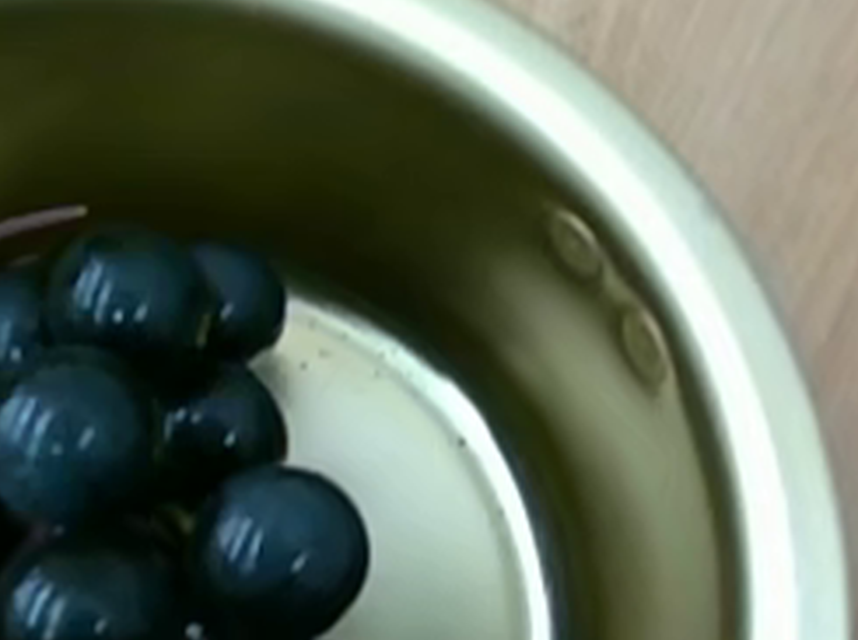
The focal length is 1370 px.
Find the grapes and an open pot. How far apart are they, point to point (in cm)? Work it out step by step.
Grapes: at (82, 445), depth ≈ 15.3 cm
Open pot: at (765, 533), depth ≈ 14.9 cm
Gap across the image ≈ 7.7 cm
Depth gap = 15.3 - 14.9 = 0.4 cm
Total distance = √(gap across the image² + depth gap²) = √(7.7² + 0.4²) = 7.7 cm
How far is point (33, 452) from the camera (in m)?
0.152
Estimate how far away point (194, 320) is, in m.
0.169
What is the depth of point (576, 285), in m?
0.172
